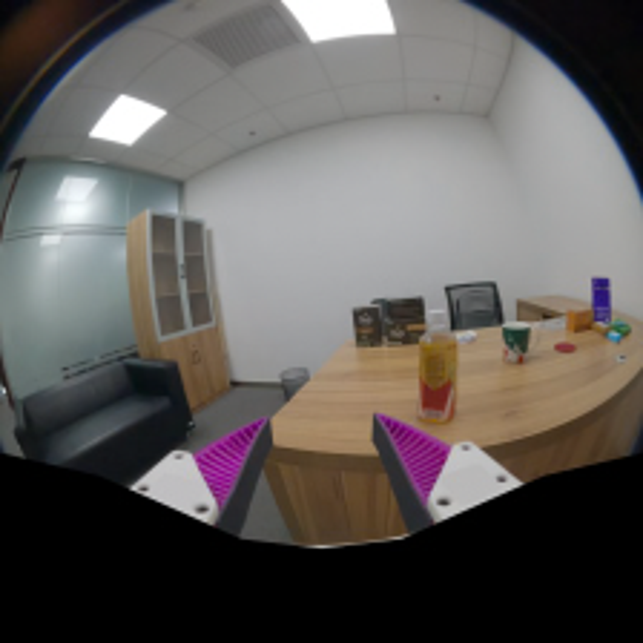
(1) Give the depth of the spot at pixel 277,391 relative to the camera.
Solution: 2.35 metres.
(2) From where this photo was taken, how far away is the green cup at pixel 518,343?
Solution: 0.49 metres.
(3) How far is the wooden cabinet at pixel 179,302 to the desk at pixel 518,417?
Solution: 2.26 metres.
(4) Which is closer: the wooden cabinet at pixel 179,302, the desk at pixel 518,417?
Solution: The desk.
(5) the spot at pixel 383,208 or the spot at pixel 279,345 nearer to camera
Solution: The spot at pixel 383,208.
